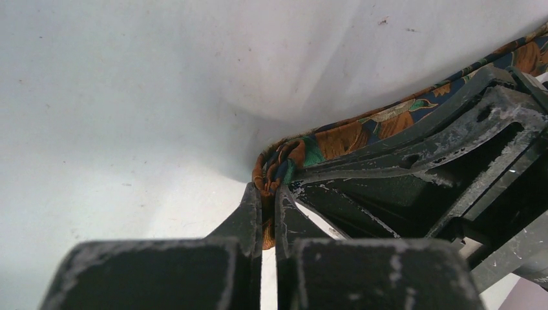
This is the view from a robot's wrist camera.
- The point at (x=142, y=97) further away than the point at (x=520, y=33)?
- no
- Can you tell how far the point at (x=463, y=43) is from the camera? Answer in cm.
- The distance from the camera to the point at (x=463, y=43) comes out to 23.7 cm.
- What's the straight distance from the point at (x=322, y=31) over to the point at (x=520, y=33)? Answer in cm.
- The estimated distance from the point at (x=520, y=33) to the point at (x=322, y=31) is 24.4 cm.
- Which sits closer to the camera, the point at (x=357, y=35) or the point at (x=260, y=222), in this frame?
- When the point at (x=357, y=35) and the point at (x=260, y=222) are compared by distance to the camera, the closer is the point at (x=260, y=222).
